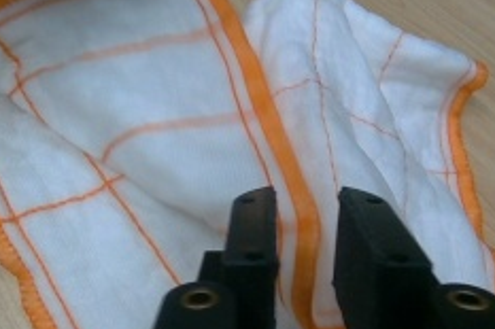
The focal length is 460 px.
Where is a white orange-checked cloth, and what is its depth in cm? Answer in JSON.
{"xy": [143, 107], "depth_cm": 16.5}
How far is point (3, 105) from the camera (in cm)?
18.8
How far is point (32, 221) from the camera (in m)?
0.167
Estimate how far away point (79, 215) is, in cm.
17.0
